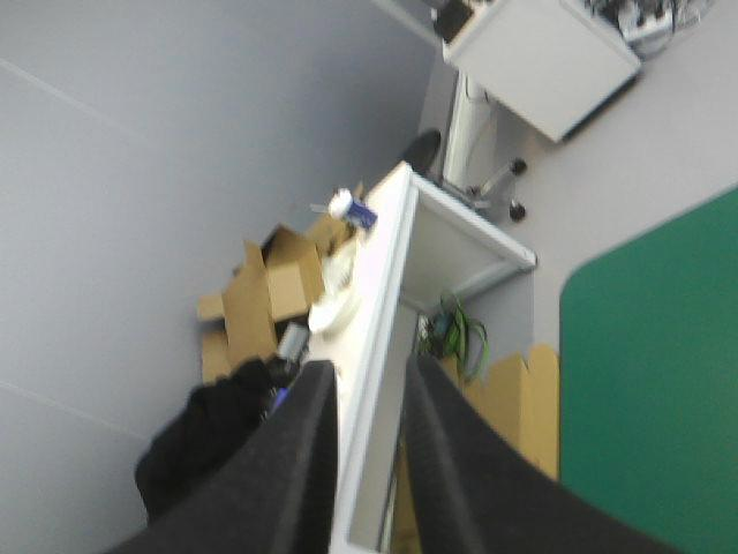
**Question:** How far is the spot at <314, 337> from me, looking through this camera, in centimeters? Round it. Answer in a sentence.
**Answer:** From the viewpoint of this photo, the spot at <314, 337> is 166 centimeters away.

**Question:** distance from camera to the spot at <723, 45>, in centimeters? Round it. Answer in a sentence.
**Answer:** Relative to the camera, the spot at <723, 45> sits at a depth of 185 centimeters.

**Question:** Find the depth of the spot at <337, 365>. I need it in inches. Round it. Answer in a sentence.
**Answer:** Along the camera's viewing axis, the spot at <337, 365> is 55 inches out.

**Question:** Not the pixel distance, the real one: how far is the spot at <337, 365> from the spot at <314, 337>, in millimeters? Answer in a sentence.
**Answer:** As the crow flies, the spot at <337, 365> to the spot at <314, 337> is 271 millimeters.

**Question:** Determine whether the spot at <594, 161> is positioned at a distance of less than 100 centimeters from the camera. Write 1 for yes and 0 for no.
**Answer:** 0

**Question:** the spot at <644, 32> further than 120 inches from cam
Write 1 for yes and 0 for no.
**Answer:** 0

